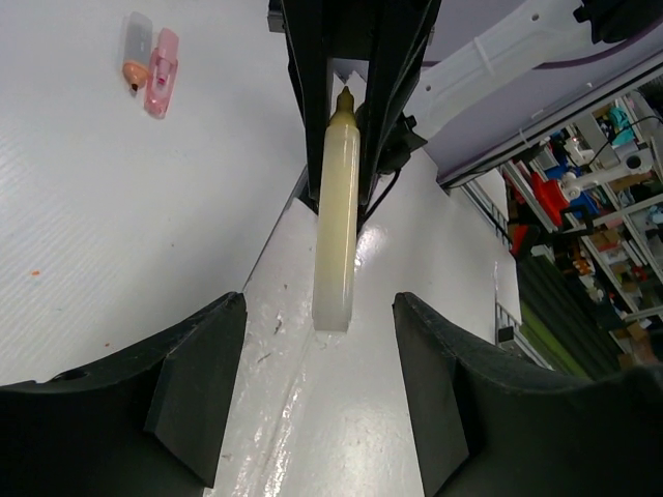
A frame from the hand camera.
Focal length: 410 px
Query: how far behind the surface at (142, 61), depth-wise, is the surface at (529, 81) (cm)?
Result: 28.8 centimeters, approximately.
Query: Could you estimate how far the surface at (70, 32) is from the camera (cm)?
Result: Its depth is about 36.7 centimeters.
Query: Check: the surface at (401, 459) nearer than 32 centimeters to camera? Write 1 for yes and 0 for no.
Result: 0
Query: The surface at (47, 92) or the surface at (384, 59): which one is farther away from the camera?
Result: Farther: the surface at (47, 92)
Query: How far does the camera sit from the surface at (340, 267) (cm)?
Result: 14.3 centimeters, roughly.
